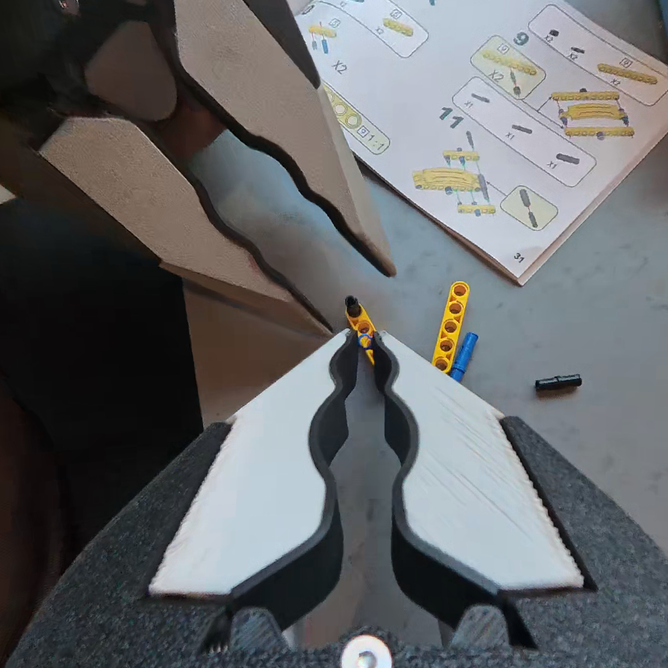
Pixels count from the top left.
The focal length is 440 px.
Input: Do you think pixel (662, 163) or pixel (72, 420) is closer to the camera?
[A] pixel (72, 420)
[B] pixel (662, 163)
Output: B
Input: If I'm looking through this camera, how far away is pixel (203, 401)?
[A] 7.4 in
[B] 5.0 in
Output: A
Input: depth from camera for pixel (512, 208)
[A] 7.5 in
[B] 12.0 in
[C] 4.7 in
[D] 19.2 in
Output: A
